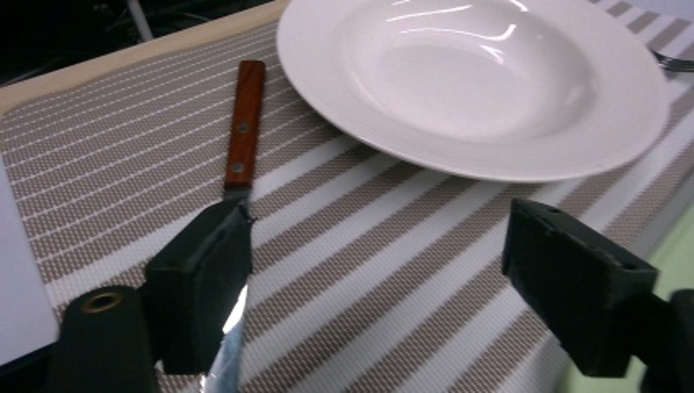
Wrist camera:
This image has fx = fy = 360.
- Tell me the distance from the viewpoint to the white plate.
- approximately 22.1 centimeters
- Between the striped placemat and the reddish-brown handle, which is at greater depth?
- the reddish-brown handle
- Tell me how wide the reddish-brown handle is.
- approximately 1.4 centimeters
